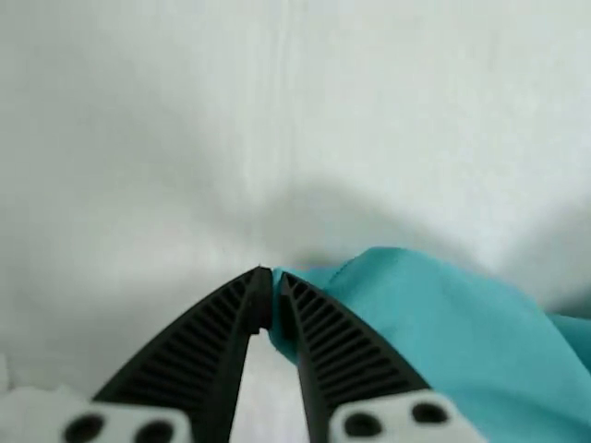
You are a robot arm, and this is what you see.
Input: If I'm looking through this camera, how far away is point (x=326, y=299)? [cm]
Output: 11.4 cm.
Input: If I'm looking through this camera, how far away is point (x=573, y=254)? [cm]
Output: 15.9 cm.
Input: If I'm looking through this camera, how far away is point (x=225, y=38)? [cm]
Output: 14.6 cm.
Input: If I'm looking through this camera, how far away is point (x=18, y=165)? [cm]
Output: 15.9 cm.
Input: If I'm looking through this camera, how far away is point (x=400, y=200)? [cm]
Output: 15.7 cm.
